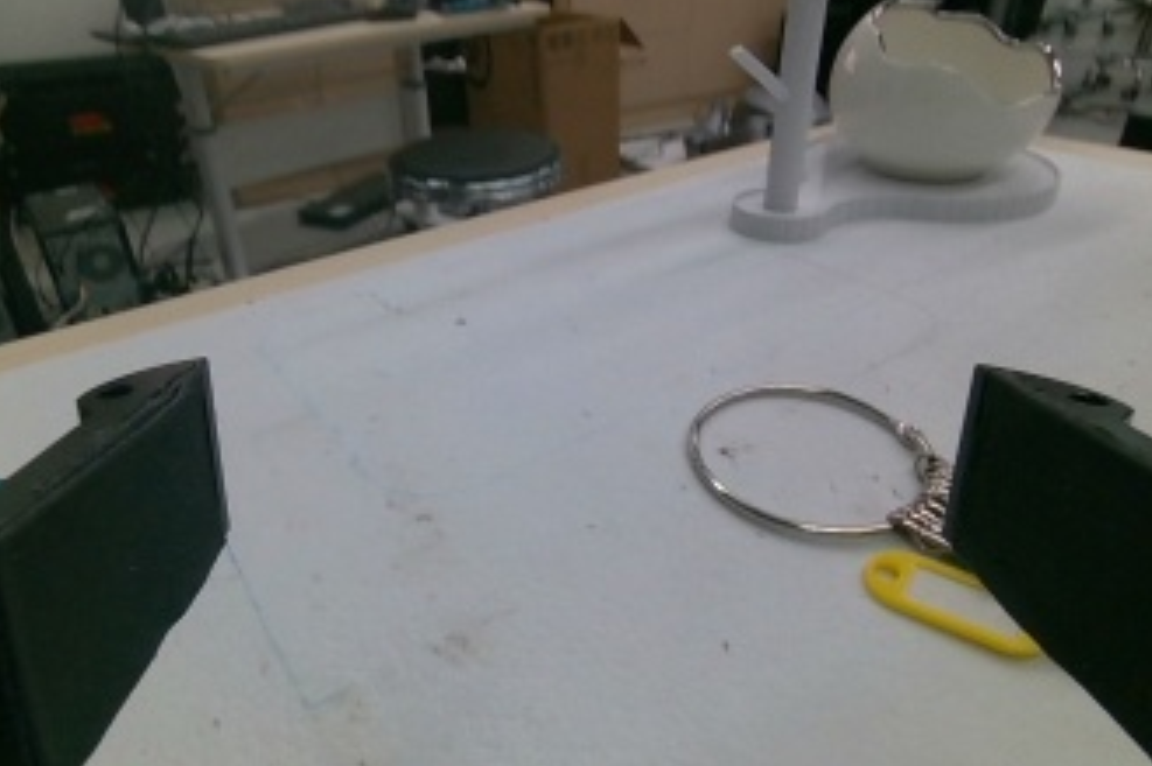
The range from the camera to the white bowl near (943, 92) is 45 cm.
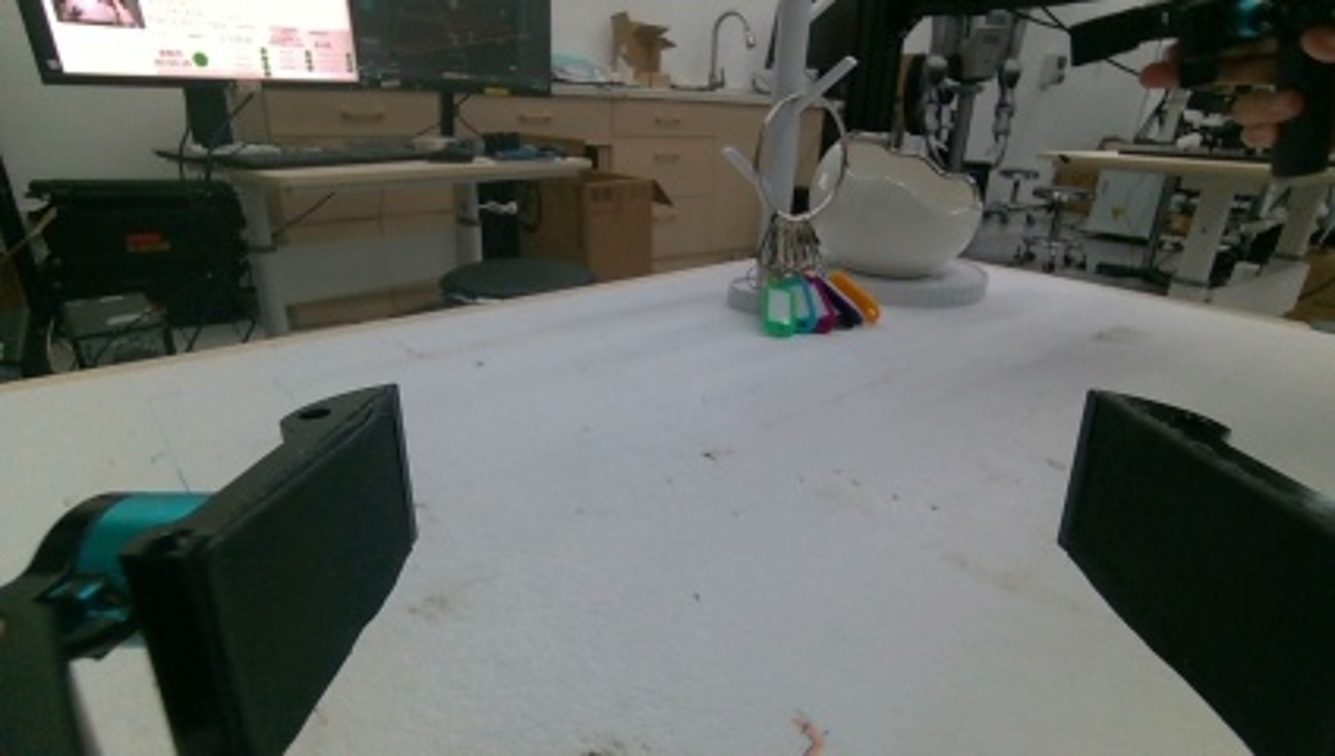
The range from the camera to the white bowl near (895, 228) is 51 cm.
